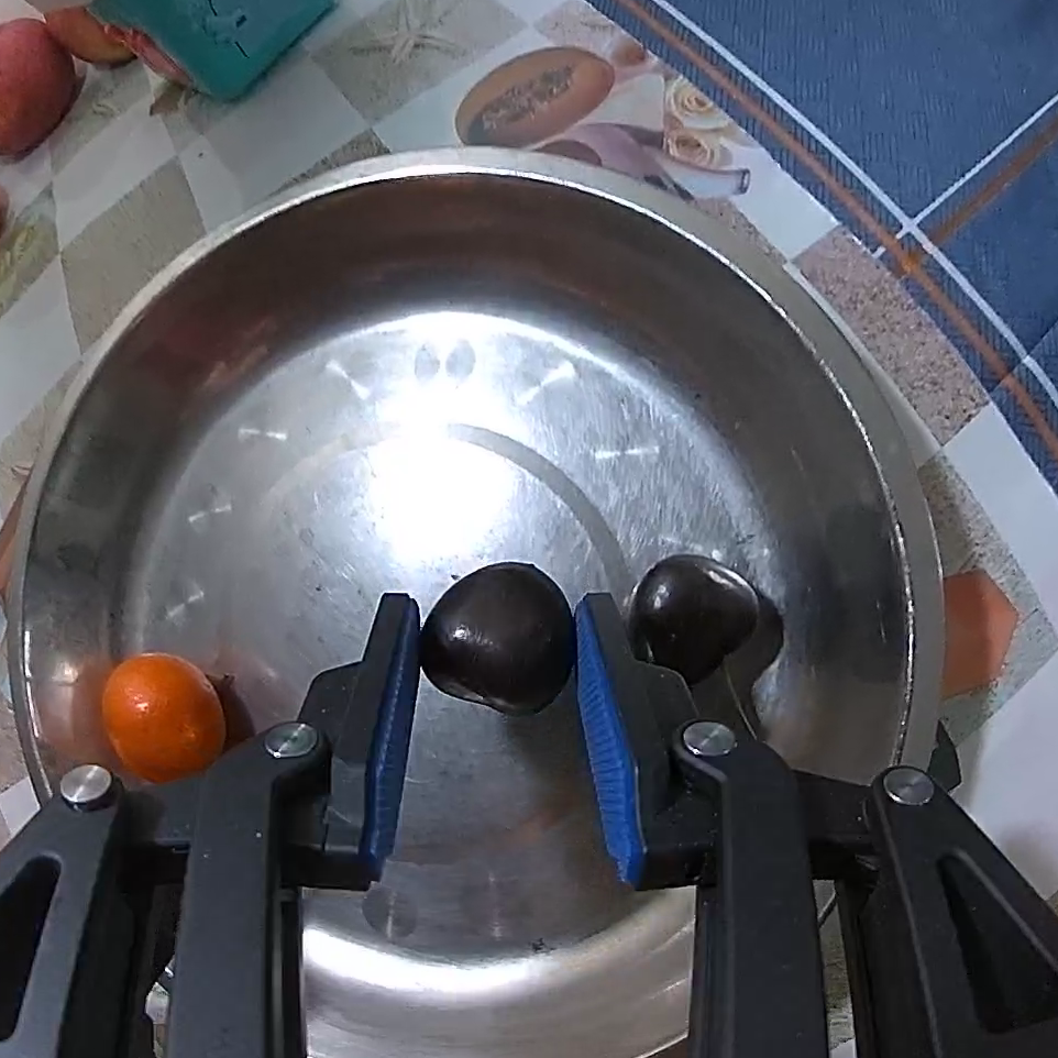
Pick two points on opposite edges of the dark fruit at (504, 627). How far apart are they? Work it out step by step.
True size: about 2.8 cm
Edges: (479, 704), (526, 563)
Apparent size = sqrt((526 - 479)^2 + (704 - 563)^2) = 149 px
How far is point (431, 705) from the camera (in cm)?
15.6
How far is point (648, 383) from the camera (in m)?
0.16
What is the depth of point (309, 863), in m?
0.07
